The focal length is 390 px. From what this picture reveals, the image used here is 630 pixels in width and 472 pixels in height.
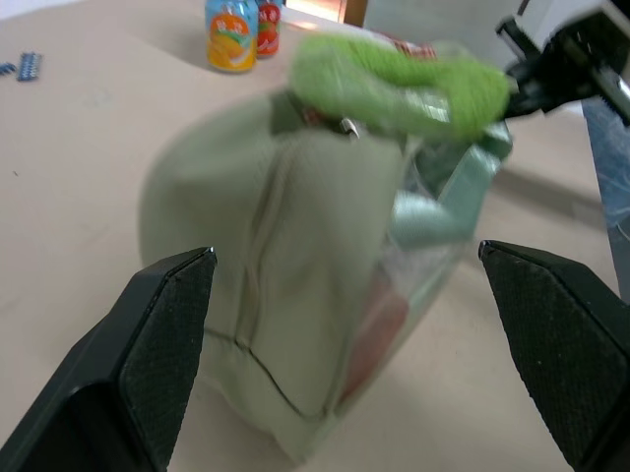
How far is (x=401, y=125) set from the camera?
0.456 ft

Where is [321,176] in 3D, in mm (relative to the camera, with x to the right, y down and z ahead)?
(2, -19, 120)

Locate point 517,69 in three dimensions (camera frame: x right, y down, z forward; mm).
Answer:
(138, -115, 261)

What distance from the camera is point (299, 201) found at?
0.121 meters

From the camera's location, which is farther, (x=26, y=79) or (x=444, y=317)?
(x=26, y=79)

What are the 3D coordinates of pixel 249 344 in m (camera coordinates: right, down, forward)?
(-0.025, 0.042, 0.148)

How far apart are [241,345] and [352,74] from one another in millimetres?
109

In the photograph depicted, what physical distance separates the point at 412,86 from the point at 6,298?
0.259 m

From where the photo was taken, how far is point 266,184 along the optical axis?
0.407 feet

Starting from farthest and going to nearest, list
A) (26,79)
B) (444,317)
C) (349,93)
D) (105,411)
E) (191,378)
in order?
(26,79) → (444,317) → (349,93) → (191,378) → (105,411)

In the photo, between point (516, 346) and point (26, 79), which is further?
point (26, 79)

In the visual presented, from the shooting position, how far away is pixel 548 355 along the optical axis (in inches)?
2.94

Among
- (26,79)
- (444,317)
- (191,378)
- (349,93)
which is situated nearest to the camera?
(191,378)

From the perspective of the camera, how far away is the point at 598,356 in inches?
2.44

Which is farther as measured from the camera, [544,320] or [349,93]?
[349,93]

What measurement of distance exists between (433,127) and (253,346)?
0.107 m

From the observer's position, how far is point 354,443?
7.83 inches

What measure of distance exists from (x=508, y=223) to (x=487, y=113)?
23.9 centimetres

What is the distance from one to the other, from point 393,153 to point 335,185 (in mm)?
25

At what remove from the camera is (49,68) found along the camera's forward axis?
1.387 ft

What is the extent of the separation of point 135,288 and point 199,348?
23 millimetres

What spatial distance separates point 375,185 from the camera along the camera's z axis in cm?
12.2

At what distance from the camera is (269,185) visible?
12.4 cm
